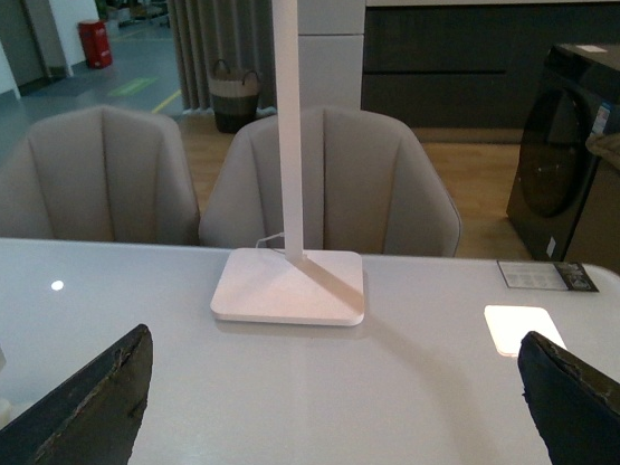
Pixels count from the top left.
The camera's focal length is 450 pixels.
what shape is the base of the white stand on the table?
roughly rectangular with rounded corners
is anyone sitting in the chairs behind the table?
no, they're empty
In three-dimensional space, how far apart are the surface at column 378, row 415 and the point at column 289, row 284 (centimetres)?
23.7
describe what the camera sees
A pale table with a white stand on it, padded grey chairs behind, a dark front-loading machine to the right, and black gripper fingers in the lower corners.
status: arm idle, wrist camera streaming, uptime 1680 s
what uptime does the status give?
The uptime is 1680 s.
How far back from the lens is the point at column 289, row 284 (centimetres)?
67.1
